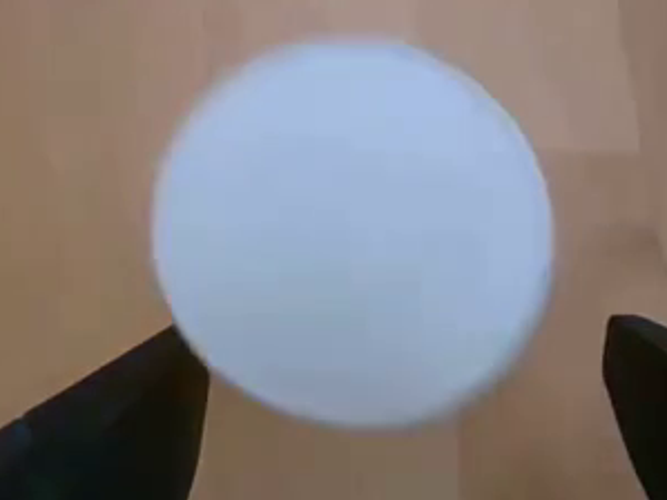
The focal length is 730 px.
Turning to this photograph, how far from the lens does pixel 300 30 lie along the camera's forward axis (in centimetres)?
15.8

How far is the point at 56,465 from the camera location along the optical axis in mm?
64

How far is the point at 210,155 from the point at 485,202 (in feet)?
0.10

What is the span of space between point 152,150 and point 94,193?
15 mm

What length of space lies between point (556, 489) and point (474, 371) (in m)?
0.08

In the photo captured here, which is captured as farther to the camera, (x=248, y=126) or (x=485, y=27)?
(x=485, y=27)

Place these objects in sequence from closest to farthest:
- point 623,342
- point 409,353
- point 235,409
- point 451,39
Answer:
1. point 409,353
2. point 623,342
3. point 235,409
4. point 451,39

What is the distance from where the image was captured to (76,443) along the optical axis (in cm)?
6.8

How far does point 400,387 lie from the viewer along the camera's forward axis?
3.10 inches

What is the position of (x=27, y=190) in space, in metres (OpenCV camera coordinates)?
(-0.062, -0.012, 0.146)

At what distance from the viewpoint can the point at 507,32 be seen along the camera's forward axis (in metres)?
0.16

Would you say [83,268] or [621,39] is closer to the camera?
[83,268]

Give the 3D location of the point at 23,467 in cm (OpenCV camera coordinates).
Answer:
(-2.7, 1.9, 6.3)

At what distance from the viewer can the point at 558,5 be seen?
0.541ft

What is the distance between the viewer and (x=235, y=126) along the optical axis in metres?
0.08

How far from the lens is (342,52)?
8.5cm

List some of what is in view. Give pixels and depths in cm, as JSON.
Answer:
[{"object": "white cap", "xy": [351, 233], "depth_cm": 8.1}]
